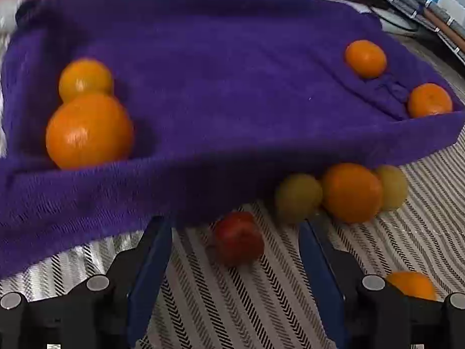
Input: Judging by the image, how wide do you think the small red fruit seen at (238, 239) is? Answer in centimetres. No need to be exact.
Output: approx. 2 cm
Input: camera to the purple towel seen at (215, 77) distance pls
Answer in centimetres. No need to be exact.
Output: approx. 22 cm
